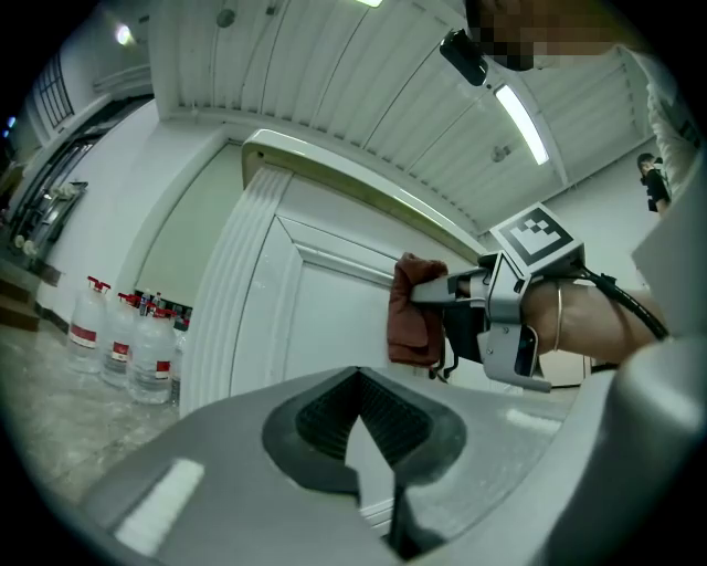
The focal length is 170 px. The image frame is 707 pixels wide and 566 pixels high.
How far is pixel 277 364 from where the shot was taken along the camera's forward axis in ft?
0.499

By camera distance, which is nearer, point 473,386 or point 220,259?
point 220,259

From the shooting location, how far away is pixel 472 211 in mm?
2475

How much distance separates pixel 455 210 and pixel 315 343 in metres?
3.207

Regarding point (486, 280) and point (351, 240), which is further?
point (351, 240)

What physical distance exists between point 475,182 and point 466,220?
2.456 feet

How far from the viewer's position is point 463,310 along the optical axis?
0.557 ft

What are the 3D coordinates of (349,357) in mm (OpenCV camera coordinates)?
(-5, 90, 193)

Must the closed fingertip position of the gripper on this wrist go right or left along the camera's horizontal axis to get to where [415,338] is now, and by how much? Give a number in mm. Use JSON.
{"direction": "right", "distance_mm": 70}

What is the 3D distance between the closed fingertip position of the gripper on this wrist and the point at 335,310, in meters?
0.101

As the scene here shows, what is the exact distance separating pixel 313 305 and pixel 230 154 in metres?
2.469

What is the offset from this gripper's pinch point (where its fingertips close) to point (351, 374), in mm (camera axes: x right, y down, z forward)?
(-9, 4, -12)

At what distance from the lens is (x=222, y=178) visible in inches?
51.91

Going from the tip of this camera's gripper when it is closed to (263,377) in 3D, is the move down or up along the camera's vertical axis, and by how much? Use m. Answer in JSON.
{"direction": "down", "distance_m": 0.040}

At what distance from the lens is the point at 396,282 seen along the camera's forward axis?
0.747ft

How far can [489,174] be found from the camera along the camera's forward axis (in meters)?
1.743

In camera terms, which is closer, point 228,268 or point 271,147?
point 228,268

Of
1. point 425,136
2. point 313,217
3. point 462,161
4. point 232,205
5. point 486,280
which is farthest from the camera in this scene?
point 462,161

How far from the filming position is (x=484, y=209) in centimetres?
234.3

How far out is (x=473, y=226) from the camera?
2.634 metres

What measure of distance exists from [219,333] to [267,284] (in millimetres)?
71

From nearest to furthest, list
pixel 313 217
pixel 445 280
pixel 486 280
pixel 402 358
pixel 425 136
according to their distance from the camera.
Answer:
pixel 486 280, pixel 445 280, pixel 402 358, pixel 313 217, pixel 425 136

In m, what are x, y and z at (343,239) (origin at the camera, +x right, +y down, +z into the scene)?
(-0.016, -0.064, 0.233)

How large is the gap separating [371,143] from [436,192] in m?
1.278

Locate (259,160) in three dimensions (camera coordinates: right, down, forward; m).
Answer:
(-0.147, -0.191, 0.202)

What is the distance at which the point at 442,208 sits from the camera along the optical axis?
7.611 feet

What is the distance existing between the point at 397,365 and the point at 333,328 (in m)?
0.110
